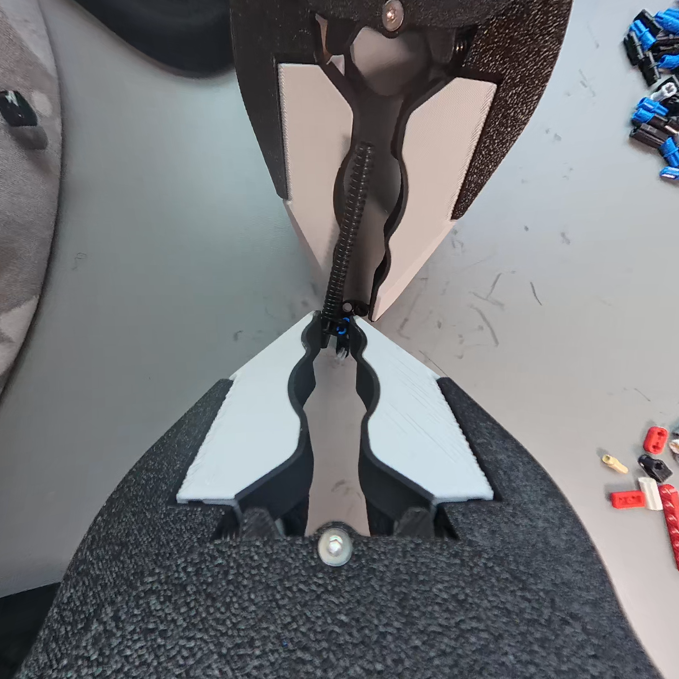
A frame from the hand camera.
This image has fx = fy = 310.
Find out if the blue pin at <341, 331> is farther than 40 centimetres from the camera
No
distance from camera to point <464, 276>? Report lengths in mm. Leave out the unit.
177
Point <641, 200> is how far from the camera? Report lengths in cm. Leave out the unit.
17.9
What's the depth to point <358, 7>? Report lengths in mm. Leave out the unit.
84
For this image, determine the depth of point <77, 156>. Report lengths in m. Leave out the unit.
0.172
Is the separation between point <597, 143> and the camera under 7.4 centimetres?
No
